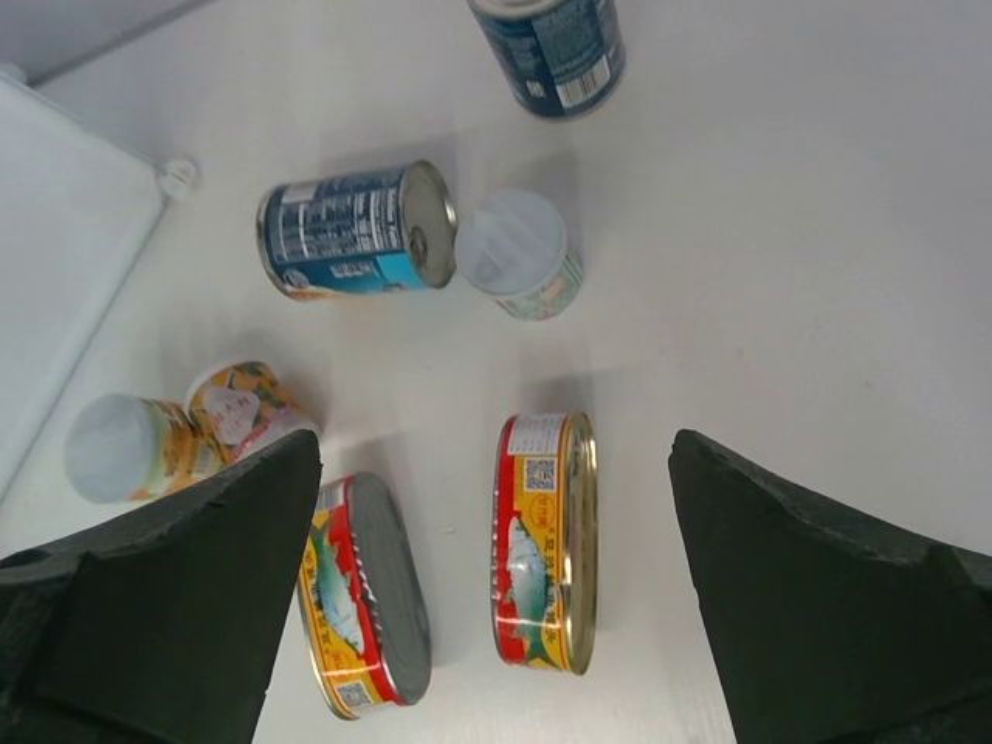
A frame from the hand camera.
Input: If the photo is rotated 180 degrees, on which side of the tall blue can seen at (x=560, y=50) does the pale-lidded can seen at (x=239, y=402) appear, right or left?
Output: right
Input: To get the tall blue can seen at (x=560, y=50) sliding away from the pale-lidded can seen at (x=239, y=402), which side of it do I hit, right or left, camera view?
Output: left
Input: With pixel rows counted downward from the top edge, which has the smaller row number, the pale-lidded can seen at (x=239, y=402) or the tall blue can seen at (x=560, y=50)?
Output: the tall blue can
